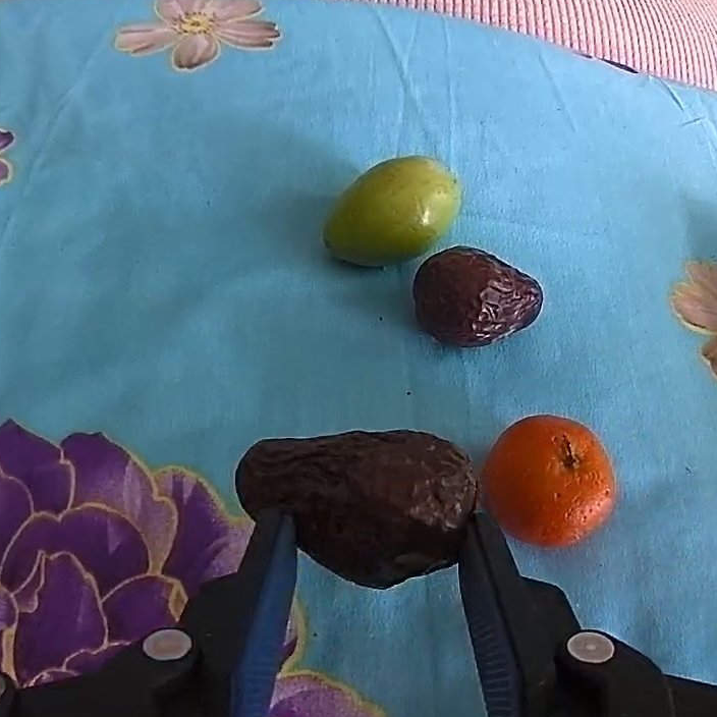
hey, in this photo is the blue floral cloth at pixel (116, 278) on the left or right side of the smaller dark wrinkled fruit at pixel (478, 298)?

left

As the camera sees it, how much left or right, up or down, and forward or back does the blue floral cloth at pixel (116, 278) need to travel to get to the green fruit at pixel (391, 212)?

right: 9.6 centimetres, up: 2.2 centimetres, forward: 0.7 centimetres

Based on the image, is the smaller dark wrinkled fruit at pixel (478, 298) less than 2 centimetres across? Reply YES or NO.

NO

